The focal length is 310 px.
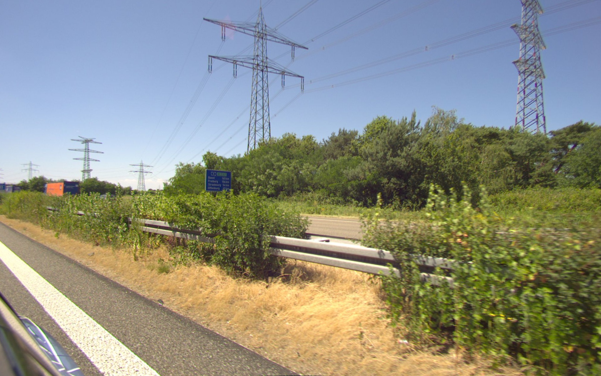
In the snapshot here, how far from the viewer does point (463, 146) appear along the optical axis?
85.0 feet

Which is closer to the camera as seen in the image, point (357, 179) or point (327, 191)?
point (357, 179)

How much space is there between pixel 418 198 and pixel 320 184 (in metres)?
11.1

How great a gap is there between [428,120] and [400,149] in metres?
8.85

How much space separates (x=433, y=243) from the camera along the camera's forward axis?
10182mm

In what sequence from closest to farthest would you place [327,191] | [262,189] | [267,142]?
[327,191], [262,189], [267,142]

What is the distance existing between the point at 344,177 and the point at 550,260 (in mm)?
29678

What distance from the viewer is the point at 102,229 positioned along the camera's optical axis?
8.88 m

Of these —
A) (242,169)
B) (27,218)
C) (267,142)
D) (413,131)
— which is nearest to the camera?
(27,218)

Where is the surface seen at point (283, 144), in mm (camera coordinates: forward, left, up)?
(55905, 2247, 7323)

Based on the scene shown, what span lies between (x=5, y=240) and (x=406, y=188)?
87.5 ft

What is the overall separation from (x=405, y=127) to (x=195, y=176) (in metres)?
31.9

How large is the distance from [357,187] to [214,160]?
30849 mm

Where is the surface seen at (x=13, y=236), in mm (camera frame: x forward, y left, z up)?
(10736, 9718, -1637)

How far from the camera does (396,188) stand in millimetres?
27451

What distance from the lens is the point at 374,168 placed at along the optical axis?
28.3 m

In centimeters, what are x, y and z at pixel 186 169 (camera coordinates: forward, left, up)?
(5742, 2019, 305)

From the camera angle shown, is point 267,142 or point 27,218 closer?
point 27,218

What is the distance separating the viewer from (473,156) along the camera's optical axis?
90.2ft

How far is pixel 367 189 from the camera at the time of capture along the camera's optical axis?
97.3 feet

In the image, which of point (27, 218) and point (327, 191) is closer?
point (27, 218)

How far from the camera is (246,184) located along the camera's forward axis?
41045 millimetres

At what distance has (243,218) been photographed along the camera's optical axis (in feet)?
20.1
